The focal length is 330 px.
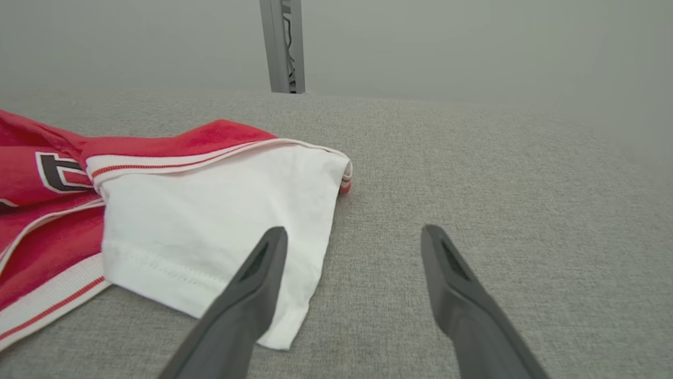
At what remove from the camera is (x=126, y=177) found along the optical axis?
6.96 inches

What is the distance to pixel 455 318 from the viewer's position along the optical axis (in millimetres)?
77

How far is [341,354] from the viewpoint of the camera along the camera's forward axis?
0.138 m

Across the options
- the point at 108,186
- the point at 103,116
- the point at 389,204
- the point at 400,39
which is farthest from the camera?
the point at 400,39

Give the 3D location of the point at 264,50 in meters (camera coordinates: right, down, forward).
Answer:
(-0.128, -0.250, 0.614)

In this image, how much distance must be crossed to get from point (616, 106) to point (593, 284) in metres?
0.644

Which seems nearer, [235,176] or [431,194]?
[235,176]

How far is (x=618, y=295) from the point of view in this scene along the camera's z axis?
165 millimetres

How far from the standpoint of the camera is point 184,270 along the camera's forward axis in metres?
0.155

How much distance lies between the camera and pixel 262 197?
18.5 cm

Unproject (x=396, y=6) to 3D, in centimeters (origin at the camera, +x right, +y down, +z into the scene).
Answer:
(9.9, -30.4, 55.9)

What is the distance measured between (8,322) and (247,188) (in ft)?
0.388

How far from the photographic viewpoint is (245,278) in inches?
3.29

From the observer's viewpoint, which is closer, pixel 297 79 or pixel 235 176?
pixel 235 176

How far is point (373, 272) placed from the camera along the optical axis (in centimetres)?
17.0

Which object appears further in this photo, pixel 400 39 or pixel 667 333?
pixel 400 39

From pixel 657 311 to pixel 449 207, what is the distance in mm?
121

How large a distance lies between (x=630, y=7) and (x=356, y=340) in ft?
2.343

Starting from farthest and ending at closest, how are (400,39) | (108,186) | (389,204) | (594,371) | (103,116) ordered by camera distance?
(400,39), (103,116), (389,204), (108,186), (594,371)

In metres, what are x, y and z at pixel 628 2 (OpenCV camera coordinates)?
(0.479, -0.309, 0.520)

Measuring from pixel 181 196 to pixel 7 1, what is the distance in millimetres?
699

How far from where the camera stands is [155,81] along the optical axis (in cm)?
64.9

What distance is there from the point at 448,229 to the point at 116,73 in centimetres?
69.8
